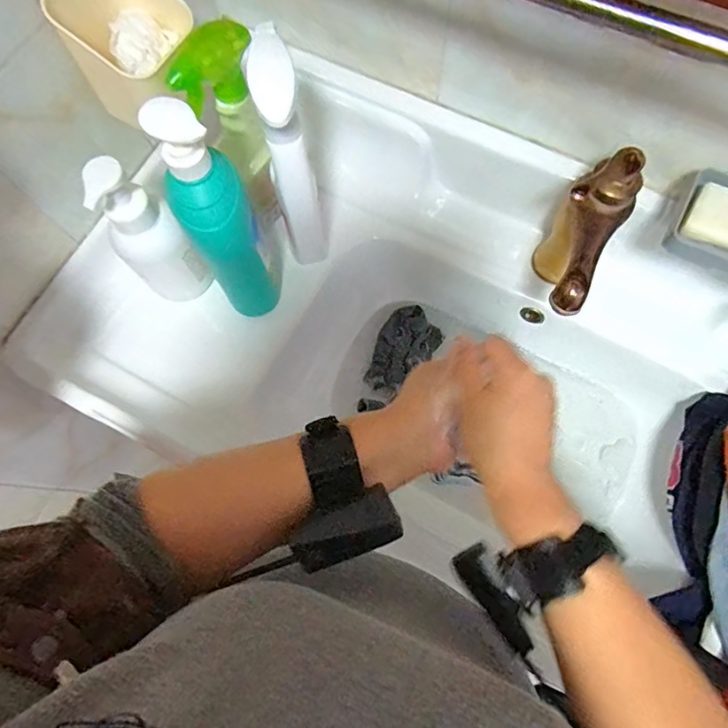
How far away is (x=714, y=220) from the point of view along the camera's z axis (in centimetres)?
45.0

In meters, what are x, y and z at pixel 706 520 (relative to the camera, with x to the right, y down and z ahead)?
(0.335, 0.153, 0.492)

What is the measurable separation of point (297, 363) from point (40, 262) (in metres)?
0.314

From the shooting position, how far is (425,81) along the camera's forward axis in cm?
56.3

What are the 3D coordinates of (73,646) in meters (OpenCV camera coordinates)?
(-0.129, 0.125, 0.223)

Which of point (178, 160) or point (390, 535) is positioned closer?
point (390, 535)

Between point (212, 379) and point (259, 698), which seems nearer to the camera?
point (259, 698)

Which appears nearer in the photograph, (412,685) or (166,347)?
(412,685)

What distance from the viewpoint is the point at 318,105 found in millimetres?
632

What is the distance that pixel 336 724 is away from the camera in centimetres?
18.9

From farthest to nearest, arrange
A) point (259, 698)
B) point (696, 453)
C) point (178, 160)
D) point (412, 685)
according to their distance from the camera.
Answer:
point (696, 453) → point (178, 160) → point (412, 685) → point (259, 698)

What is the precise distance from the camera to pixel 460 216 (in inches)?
25.03

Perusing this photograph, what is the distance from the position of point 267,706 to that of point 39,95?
1.818ft

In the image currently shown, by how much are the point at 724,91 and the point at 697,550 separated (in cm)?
42.4

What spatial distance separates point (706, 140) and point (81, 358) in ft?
2.327

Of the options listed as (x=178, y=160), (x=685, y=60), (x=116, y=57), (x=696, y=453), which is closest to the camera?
(x=178, y=160)

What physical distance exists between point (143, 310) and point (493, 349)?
1.505 ft

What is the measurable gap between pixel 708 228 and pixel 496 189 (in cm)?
23.9

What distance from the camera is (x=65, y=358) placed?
60.0cm

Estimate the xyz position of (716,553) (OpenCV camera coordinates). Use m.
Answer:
(0.331, 0.178, 0.472)

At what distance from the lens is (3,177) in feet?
1.628

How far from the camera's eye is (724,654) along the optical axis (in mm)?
457

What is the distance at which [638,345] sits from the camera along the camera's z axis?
2.127ft
